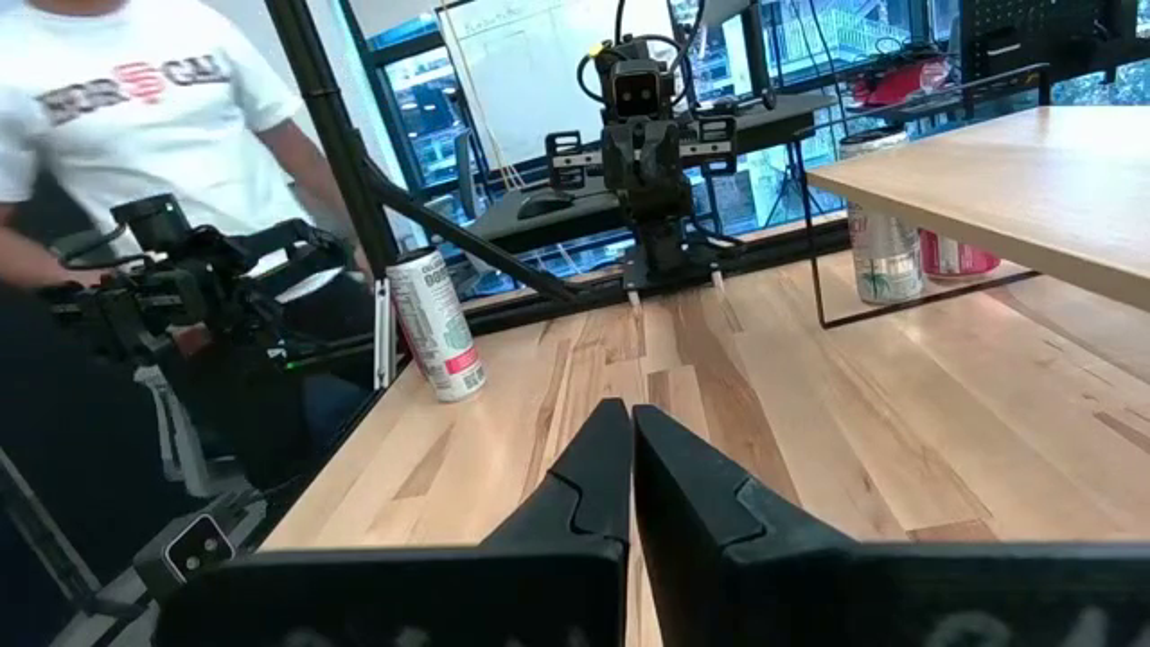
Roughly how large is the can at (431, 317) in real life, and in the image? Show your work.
True size ≈ 15.8 cm
Opposite edges: (408, 252), (460, 397)
Size in pixels = √((460 - 408)² + (397 - 252)²) = 154 px
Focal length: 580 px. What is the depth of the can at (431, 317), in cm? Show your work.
Depth = focal length × true size / size in pixels = 580 × 15.8 / 154 = 59.5 cm
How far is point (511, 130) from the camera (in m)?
3.462
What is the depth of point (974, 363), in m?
0.426
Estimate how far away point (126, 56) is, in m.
0.821
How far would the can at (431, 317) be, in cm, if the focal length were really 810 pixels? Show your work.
Depth = focal length × true size / size in pixels = 810 × 15.8 / 154 = 83.1 cm
